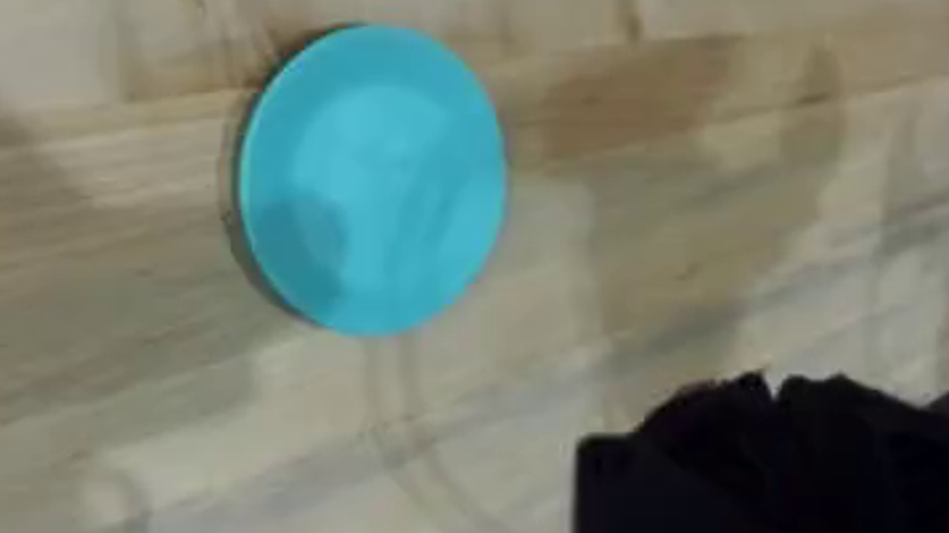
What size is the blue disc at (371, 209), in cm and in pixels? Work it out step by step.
Real size ~ 11.2 cm
Endpoints: (371, 27), (371, 332)
Apparent size = 332 - 27 = 305 px
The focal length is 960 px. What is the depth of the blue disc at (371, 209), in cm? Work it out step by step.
Depth = focal length * real size / apparent size = 960 * 11.2 / 305 = 35.3 cm
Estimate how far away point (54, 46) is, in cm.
28.6
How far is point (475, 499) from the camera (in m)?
0.435
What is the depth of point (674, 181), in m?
0.484
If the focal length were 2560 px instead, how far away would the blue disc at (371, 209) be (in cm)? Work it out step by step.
Depth = focal length * real size / apparent size = 2560 * 11.2 / 305 = 94.0 cm
